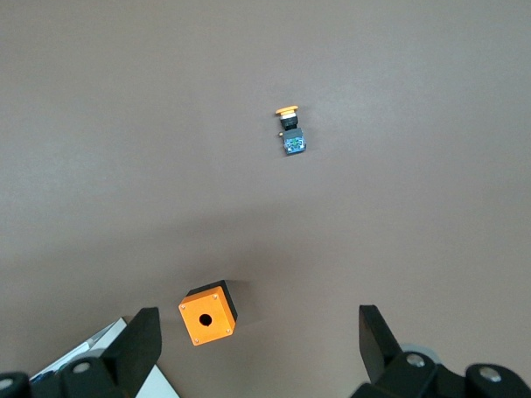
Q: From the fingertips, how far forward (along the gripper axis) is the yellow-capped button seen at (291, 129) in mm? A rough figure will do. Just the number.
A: 416
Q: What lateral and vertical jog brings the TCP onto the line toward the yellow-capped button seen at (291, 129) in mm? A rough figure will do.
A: 31 right, 111 up
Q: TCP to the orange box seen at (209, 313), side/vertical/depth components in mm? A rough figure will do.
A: 107 left, 194 down, 383 forward
